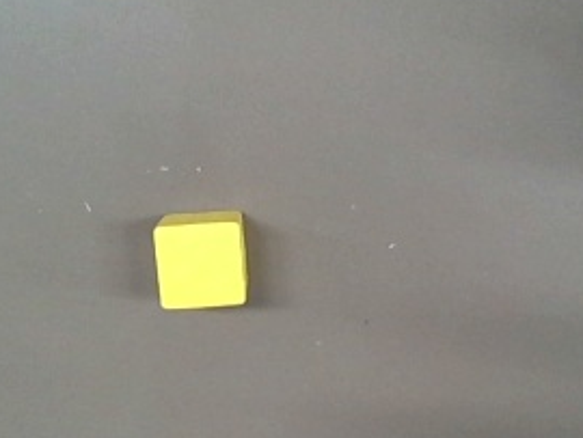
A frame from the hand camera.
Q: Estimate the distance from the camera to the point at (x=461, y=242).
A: roughly 53.1 centimetres
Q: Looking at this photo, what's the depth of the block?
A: roughly 48.1 centimetres
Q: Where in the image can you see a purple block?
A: no purple block in this image
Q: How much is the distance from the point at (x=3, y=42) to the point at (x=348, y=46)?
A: roughly 20.8 centimetres
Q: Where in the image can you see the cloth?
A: not found
